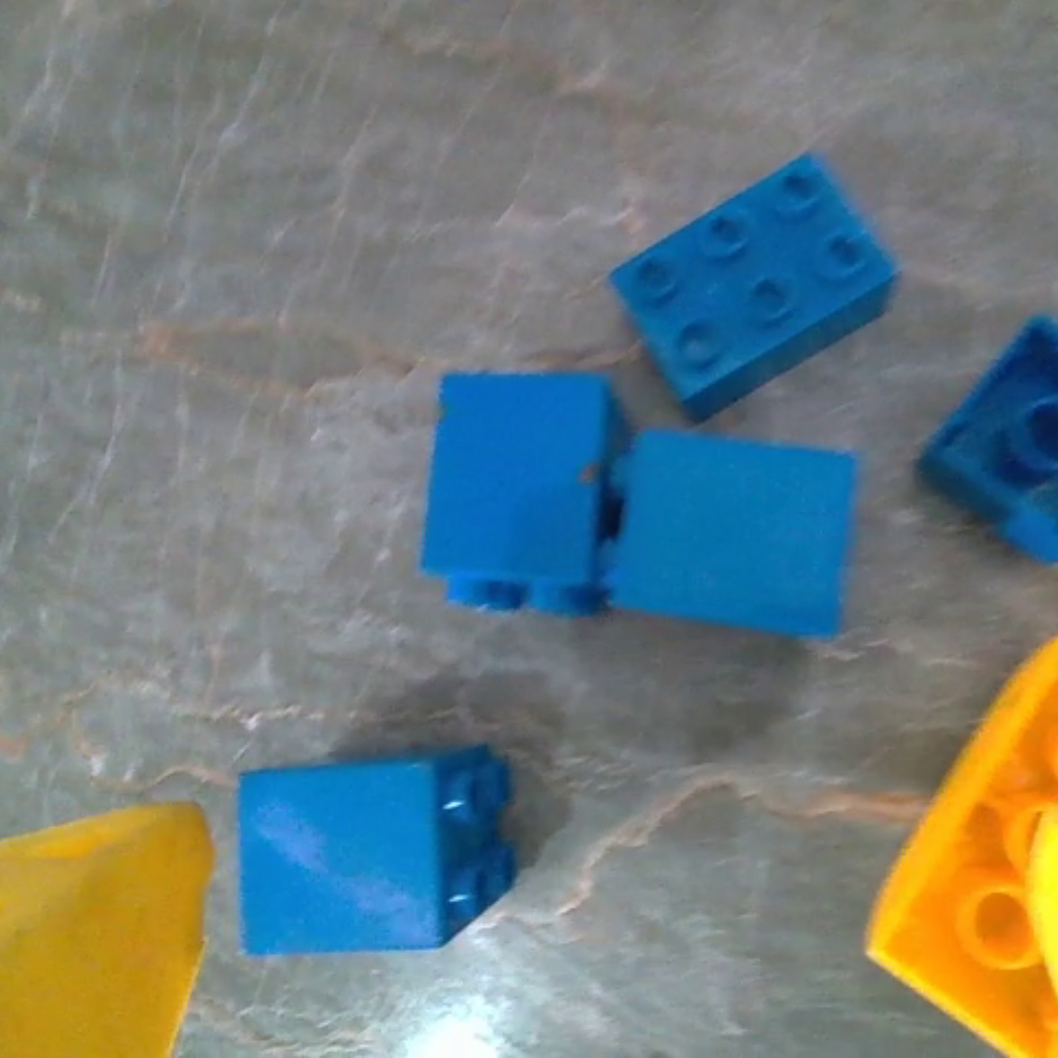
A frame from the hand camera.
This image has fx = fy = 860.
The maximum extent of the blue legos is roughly 0.048 metres.
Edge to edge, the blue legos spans 0.034 metres.
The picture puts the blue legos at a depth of 0.167 metres.
